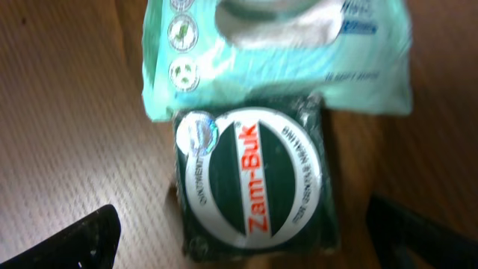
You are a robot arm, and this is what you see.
In the plane normal to the approach direction, the tool must move to align with the green packet @ 255,187 by 1 centimetre right and 1 centimetre up.
In the plane normal to the approach direction, the tool must move to align with the teal packet @ 213,66 by 1 centimetre left and 6 centimetres up.
Relative to the camera, the teal packet @ 213,66 sits at a depth of 9 centimetres.
Depth-wise, along the approach, the green packet @ 255,187 lies in front of the fingers by 1 centimetre.
